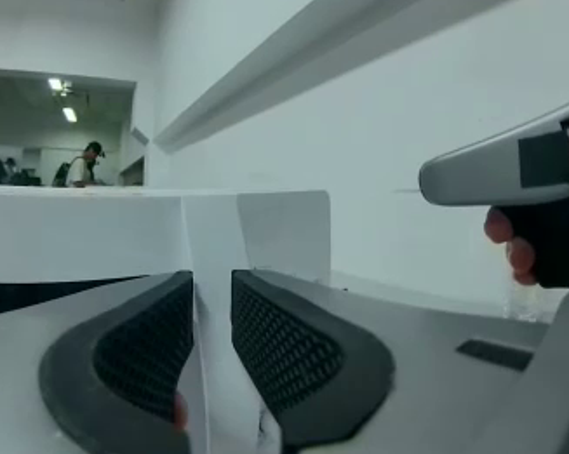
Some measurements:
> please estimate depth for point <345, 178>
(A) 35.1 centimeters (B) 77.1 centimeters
B
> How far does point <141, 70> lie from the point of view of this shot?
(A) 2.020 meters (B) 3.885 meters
A
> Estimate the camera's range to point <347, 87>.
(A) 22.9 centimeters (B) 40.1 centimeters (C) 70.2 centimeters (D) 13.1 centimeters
C
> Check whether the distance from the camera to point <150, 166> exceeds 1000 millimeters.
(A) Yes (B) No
A
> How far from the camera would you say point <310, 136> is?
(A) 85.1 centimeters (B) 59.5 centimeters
A
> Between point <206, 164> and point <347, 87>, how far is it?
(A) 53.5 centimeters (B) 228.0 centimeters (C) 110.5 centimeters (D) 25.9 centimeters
C
